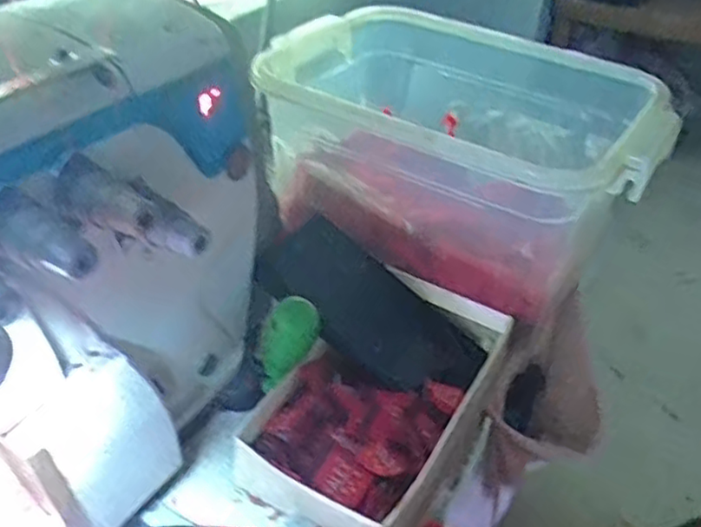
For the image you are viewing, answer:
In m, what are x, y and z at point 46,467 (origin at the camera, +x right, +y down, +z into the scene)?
(-0.133, 0.089, 0.290)

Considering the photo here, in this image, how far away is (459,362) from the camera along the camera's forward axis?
1.628ft

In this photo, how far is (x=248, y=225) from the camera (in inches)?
15.84

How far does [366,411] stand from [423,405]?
0.120ft

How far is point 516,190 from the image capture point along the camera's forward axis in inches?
14.96

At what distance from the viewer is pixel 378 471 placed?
1.211ft

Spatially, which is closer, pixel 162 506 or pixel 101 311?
pixel 101 311

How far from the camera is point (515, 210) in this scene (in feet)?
1.299

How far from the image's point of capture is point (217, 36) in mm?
349

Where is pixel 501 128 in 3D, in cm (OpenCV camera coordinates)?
(13.1, -11.6, 56.8)

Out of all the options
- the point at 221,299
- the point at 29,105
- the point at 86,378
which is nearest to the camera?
the point at 29,105

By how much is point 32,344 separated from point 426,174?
24.4 cm

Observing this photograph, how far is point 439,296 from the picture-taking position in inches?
18.55

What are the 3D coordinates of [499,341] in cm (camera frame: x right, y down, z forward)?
(10.4, 5.5, 46.2)

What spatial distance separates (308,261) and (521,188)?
0.639 feet

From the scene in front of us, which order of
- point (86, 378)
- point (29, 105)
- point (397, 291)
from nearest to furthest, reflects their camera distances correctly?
point (29, 105)
point (86, 378)
point (397, 291)

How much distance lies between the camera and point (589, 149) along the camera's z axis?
0.515 metres

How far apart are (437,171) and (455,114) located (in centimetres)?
19.4

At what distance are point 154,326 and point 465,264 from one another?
21.0 cm

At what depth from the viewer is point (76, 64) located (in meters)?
0.285

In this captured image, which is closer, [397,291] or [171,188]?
[171,188]

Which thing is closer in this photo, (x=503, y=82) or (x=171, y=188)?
(x=171, y=188)

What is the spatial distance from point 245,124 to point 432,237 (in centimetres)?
16.1
